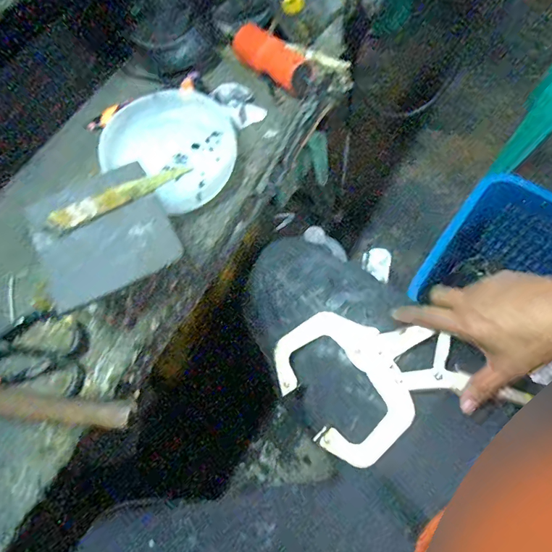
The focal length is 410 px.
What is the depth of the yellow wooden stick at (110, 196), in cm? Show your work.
Endpoints: (49, 225), (189, 168)
Physical size ≈ 14.2 cm
Size in pixels = sqrt((189 - 49)^2 + (225 - 168)^2) = 151 px
Distance = focal length * physical size / size in pixels = 410 * 14.2 / 151 = 38.6 cm
